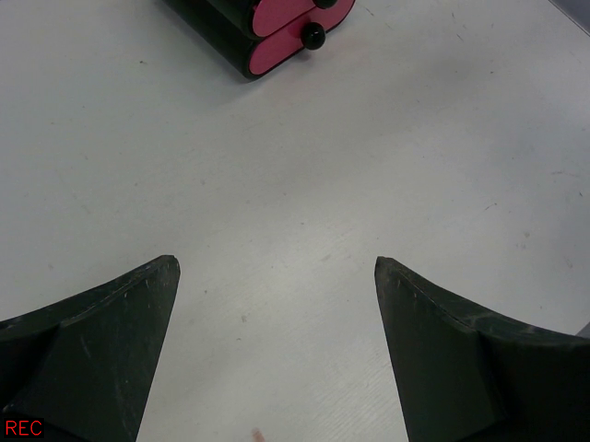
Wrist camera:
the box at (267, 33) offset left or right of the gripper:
Left: 0.7 inches
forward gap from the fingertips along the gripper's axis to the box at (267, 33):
12.3 inches
